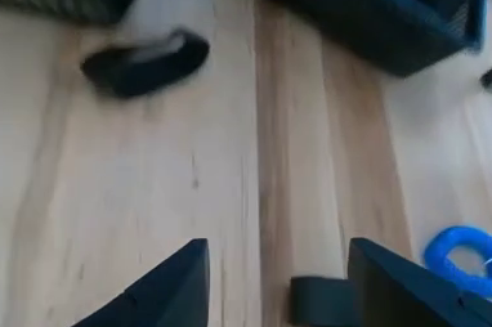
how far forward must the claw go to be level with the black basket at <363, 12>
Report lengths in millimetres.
About 153 mm

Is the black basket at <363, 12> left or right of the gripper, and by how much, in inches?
Right 2.1 in

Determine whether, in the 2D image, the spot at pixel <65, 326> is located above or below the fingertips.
Below

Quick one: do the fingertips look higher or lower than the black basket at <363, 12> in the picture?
Lower

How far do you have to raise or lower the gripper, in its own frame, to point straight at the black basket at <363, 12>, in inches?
Up 2.4 in

